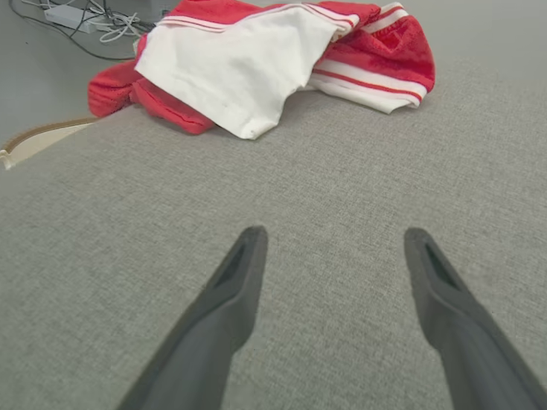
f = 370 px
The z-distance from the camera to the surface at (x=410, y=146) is 23 cm.
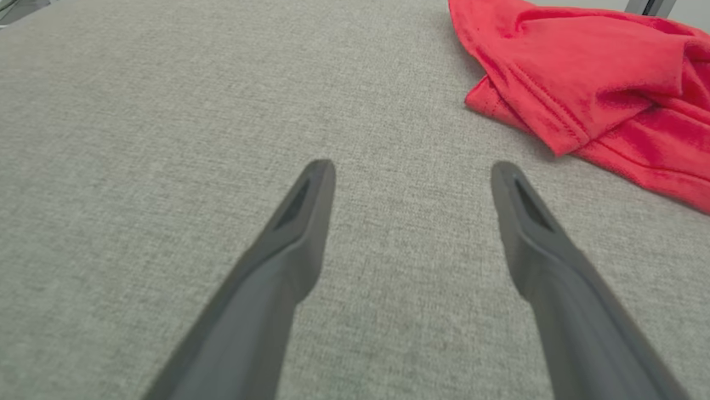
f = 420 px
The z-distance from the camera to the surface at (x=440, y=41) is 26 cm.
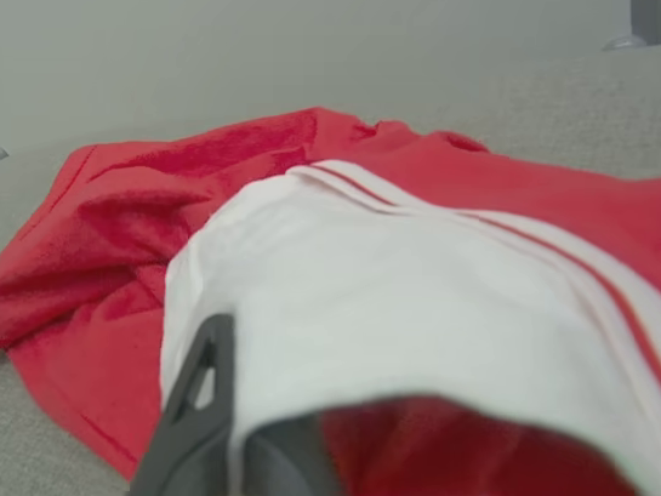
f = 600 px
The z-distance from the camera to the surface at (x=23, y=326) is 22 cm.
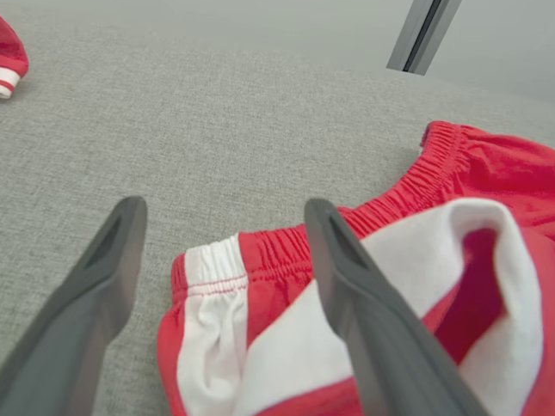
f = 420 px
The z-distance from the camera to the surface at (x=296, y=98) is 31 cm.
